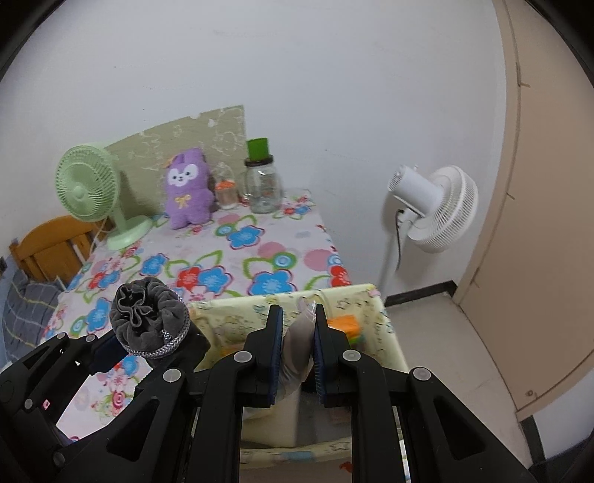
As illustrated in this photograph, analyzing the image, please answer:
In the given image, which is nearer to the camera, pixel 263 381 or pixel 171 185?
pixel 263 381

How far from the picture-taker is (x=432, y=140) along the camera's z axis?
2.056 ft

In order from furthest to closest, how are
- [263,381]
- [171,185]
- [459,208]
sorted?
[171,185] → [459,208] → [263,381]

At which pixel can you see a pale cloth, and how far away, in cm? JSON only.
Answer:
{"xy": [297, 346], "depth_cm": 10.2}

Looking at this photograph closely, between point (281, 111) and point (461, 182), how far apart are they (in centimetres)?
53.3

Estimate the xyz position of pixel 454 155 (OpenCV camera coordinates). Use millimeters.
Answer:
(614, -381, 664)

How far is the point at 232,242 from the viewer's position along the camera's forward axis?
483mm

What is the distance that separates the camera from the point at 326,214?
2.508 ft

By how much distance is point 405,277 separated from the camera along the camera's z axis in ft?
3.399

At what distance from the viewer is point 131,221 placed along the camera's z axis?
58.8cm

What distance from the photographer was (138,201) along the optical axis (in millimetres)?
623

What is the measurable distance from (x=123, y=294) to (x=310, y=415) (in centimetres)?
21.0

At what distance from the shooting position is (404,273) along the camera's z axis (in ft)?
3.338

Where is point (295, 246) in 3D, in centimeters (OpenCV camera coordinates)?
(0.1, -1.7, 45.3)

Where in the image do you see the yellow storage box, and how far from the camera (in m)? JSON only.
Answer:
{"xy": [375, 316], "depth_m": 0.202}

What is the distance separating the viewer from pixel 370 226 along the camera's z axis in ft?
2.673

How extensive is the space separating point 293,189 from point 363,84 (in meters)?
0.403

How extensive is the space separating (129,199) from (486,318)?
1.674 m

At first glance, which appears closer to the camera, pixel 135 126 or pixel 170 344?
pixel 170 344
